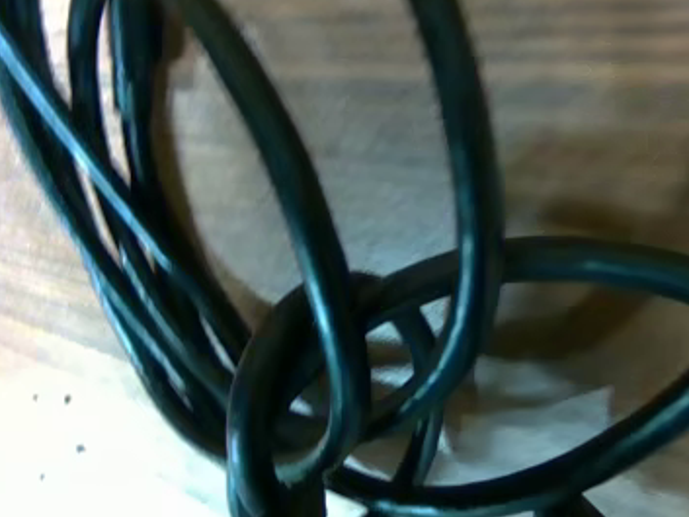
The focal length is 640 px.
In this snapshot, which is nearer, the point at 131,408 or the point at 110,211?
the point at 110,211

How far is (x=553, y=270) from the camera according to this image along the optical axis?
0.081 m

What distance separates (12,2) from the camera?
14.2cm

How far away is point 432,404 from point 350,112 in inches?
2.11

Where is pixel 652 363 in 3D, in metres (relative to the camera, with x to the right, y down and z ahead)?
(0.046, 0.016, 0.088)

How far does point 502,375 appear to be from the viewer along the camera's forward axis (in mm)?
106

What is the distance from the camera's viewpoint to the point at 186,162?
14.6cm

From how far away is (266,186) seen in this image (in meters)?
0.132

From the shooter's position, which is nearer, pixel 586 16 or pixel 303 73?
pixel 586 16

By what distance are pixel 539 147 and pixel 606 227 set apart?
15mm

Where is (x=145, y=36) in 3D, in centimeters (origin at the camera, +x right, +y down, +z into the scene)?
(-3.9, -4.5, 13.6)

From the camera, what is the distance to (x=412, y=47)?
101 mm

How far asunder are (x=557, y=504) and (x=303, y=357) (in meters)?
0.042

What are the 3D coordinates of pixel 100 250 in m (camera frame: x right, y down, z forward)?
(-0.054, -0.002, 0.152)

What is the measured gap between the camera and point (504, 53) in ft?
0.300

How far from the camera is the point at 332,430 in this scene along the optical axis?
0.092 m

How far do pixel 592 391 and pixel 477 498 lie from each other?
25mm

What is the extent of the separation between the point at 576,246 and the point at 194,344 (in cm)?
9.1

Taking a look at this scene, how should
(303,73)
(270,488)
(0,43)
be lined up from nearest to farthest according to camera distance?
(270,488) < (303,73) < (0,43)

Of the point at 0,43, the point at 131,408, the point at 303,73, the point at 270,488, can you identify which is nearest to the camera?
the point at 270,488

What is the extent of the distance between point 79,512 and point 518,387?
0.207m

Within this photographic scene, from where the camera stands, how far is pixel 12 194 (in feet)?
0.680

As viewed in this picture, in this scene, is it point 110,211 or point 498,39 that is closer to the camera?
point 498,39
